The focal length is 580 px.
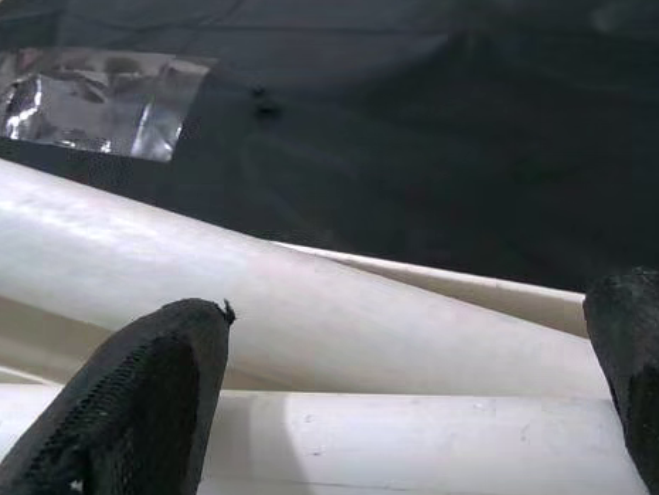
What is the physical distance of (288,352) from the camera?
4.87 inches

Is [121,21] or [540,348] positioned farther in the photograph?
[121,21]

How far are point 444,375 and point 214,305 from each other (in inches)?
1.91

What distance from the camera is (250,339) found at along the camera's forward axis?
0.124 metres

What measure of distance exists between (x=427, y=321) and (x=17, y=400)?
8.3cm

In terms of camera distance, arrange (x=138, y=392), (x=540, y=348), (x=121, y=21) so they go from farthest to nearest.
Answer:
(x=121, y=21), (x=540, y=348), (x=138, y=392)

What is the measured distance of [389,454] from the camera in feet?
0.305

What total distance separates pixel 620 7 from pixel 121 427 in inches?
10.59

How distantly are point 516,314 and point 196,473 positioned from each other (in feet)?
0.269

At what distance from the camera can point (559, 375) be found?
111mm

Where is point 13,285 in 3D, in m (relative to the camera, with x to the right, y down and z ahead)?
(-0.070, 0.008, 0.132)

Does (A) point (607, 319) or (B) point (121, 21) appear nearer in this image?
(A) point (607, 319)

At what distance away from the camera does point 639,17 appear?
24.4 centimetres

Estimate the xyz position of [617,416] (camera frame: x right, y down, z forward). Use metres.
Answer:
(0.046, 0.027, 0.090)

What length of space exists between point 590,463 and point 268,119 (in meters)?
0.193

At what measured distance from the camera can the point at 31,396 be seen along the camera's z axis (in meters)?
0.116

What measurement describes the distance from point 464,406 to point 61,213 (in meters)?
0.094

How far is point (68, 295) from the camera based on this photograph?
128mm

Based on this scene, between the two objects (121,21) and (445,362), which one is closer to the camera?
(445,362)

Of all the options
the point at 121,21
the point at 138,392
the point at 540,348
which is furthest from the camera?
the point at 121,21

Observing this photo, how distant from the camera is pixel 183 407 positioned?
3.29 inches

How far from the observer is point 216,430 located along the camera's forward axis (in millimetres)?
102

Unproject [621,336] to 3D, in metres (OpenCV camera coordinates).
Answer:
(0.044, 0.013, 0.085)
